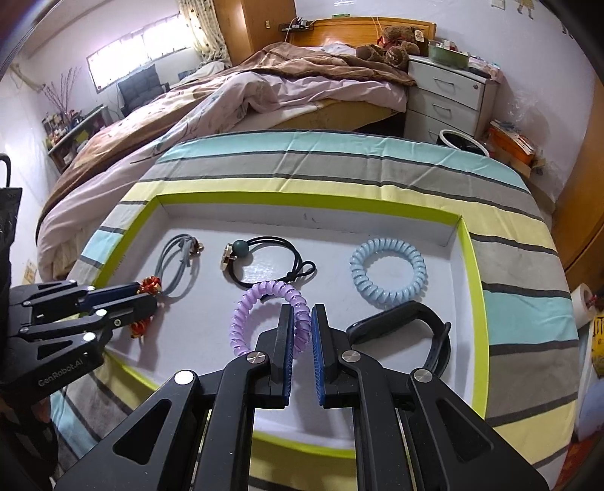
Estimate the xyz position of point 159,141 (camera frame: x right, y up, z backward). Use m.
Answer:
(-0.382, 0.305, -0.494)

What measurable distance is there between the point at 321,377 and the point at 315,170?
0.215 m

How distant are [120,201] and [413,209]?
0.382m

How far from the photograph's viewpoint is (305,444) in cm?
7.7

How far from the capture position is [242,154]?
0.282 metres

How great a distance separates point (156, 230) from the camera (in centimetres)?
20.8

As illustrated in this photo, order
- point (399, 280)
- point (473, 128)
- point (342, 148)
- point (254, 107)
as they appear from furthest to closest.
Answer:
point (473, 128)
point (254, 107)
point (342, 148)
point (399, 280)

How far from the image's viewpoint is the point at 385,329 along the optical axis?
118mm

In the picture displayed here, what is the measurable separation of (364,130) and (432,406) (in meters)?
1.180

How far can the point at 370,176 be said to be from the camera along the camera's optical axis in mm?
224

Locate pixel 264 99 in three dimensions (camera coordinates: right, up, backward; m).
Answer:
(-0.121, 0.520, -0.654)

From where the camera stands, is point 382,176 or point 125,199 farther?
point 125,199

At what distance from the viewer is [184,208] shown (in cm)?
20.6

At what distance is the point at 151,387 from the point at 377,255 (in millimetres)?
172

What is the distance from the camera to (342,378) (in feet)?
0.226

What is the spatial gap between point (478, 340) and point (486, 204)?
0.168m

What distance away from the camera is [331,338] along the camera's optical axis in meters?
0.088

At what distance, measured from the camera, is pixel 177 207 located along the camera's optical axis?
0.680 feet

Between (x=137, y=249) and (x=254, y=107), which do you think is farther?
(x=254, y=107)

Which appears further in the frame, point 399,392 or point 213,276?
point 213,276

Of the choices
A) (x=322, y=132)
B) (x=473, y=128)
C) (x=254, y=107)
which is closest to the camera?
(x=322, y=132)

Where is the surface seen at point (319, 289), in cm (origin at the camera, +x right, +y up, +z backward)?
(1.3, -2.4, -15.4)

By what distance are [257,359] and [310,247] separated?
0.366 feet
